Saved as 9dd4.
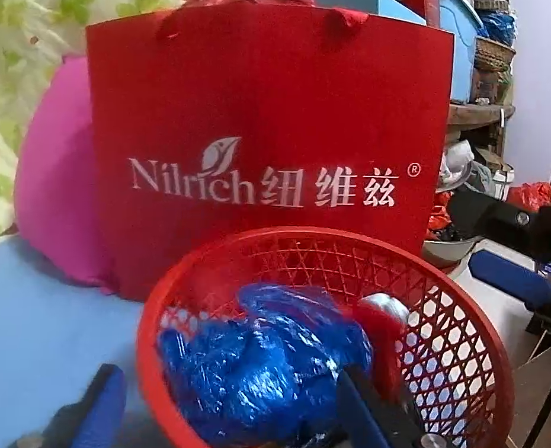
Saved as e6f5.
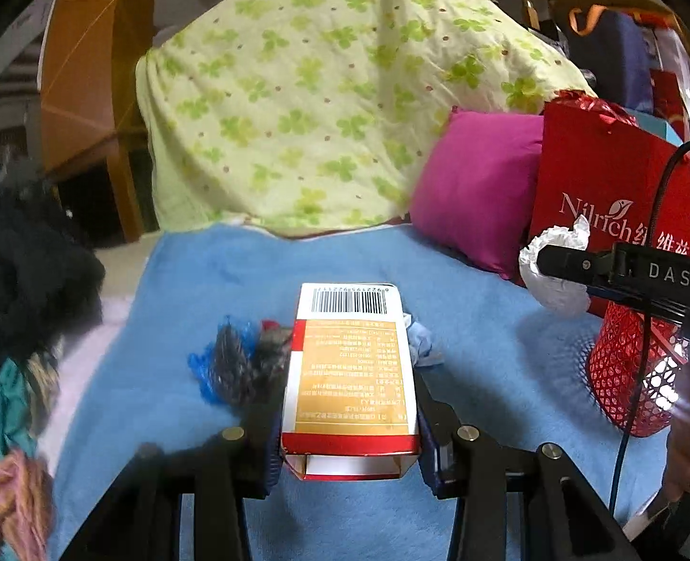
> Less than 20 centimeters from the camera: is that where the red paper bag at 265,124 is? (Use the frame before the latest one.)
no
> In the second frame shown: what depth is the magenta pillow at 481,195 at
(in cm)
approximately 49.4 centimeters
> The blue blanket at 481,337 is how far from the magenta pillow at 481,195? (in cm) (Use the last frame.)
approximately 28.6 centimeters
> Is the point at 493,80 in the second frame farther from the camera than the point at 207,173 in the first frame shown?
yes
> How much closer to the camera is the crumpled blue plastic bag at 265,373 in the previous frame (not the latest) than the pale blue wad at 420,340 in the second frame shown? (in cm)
17.3 centimeters
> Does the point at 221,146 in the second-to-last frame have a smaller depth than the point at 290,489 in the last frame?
no
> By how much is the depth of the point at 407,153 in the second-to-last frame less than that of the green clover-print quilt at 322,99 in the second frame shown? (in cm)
55.7 centimeters
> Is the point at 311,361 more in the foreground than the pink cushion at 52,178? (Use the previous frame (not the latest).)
yes
